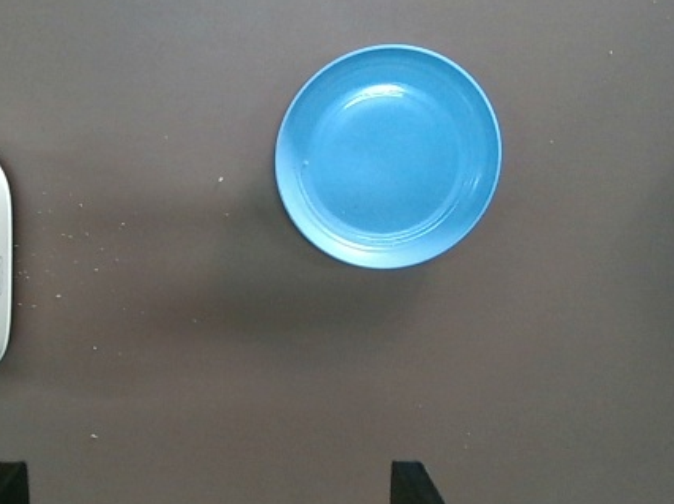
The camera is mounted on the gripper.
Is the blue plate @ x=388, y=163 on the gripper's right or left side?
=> Right.
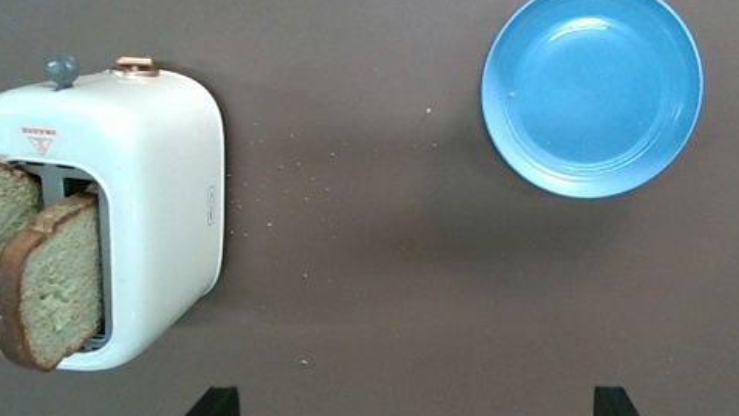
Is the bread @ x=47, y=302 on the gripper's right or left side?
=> Left.
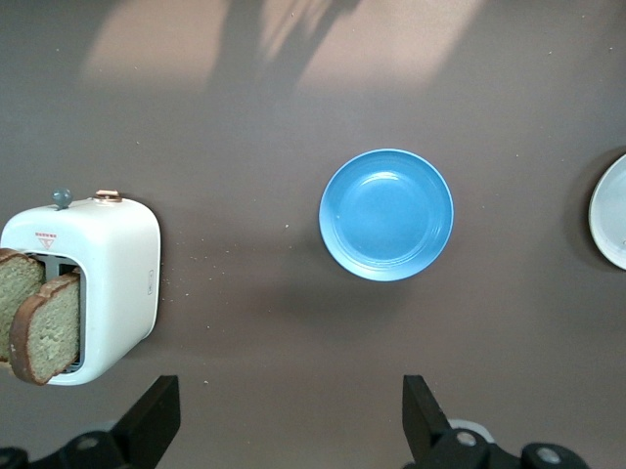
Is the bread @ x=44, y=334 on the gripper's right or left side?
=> Left.
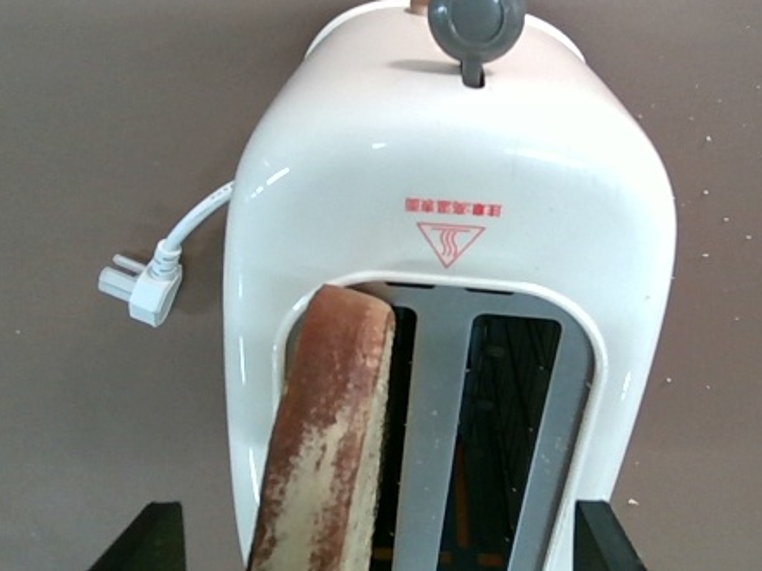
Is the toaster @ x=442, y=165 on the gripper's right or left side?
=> Right.
